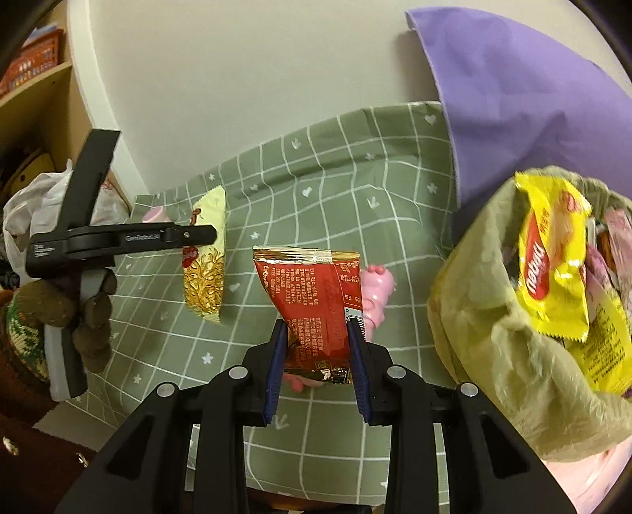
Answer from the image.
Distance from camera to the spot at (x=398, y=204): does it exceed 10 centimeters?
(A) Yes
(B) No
A

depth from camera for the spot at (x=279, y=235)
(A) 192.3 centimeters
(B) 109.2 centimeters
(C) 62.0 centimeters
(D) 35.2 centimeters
D

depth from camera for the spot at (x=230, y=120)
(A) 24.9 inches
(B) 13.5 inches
B

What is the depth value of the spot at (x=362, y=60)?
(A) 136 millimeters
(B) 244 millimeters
B

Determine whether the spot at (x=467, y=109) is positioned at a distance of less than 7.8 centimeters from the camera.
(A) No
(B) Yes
A

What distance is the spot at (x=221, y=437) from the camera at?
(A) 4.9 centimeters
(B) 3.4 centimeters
A

